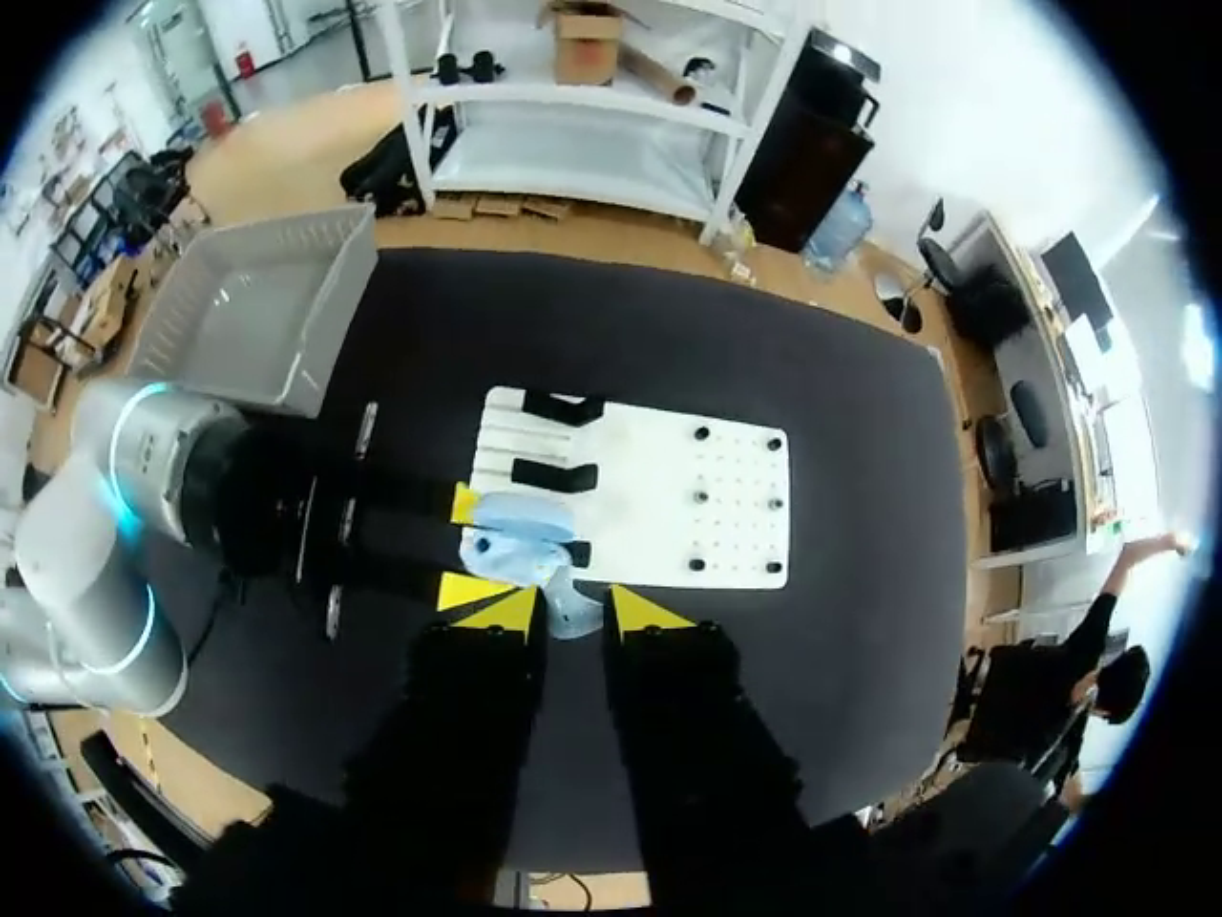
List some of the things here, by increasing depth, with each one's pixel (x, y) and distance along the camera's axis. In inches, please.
1. white pegboard: [684, 501]; 13.7 in
2. blue water jug: [846, 222]; 48.8 in
3. cardboard box: [445, 207]; 52.7 in
4. cardboard box: [489, 205]; 52.9 in
5. white metal shelf: [577, 153]; 53.0 in
6. cardboard box: [554, 209]; 53.8 in

